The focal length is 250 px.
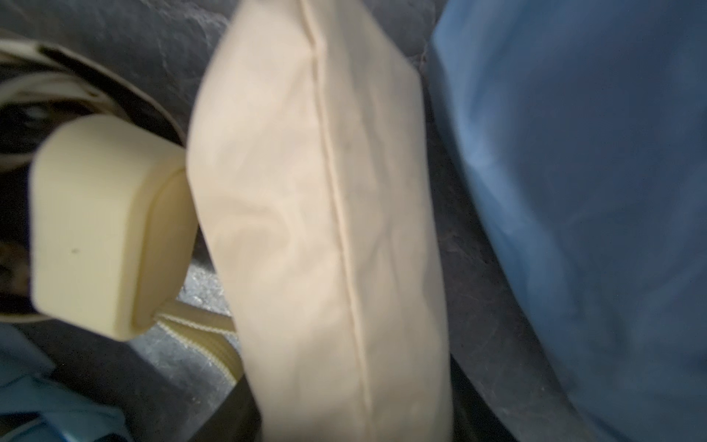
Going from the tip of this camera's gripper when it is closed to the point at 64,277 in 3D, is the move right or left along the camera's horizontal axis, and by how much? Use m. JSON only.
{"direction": "left", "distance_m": 0.064}

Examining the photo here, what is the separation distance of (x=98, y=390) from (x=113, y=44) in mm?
130

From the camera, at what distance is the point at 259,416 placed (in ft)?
0.207

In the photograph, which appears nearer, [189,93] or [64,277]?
[64,277]

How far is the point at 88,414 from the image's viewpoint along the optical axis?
92 mm

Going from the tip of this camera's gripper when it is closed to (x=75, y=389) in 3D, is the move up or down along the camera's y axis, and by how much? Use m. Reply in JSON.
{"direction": "down", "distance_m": 0.019}

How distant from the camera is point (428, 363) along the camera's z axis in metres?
0.054

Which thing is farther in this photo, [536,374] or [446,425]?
[536,374]

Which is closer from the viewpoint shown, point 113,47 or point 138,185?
point 138,185

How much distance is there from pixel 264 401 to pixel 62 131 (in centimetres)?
7.4

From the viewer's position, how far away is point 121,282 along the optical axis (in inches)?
2.20

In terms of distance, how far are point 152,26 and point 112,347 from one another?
4.67 inches

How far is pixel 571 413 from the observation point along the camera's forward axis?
103 millimetres

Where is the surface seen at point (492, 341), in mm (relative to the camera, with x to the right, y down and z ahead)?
(58, 48, 99)

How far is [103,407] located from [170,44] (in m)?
0.133

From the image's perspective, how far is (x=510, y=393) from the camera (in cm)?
10.2

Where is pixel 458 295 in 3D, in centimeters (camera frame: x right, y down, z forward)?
(4.4, 3.0, 9.7)

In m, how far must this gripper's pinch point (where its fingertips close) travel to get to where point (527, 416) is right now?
0.080

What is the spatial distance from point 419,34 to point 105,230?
10.4 centimetres

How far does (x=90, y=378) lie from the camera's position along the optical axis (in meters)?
0.105

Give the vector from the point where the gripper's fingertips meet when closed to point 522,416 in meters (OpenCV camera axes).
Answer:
(0.073, 0.029, 0.008)

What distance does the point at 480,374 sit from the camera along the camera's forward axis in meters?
0.101

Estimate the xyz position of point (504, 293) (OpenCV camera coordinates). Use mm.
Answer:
(62, 29, 97)

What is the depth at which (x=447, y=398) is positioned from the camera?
6.0 centimetres

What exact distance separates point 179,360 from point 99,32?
0.120 meters
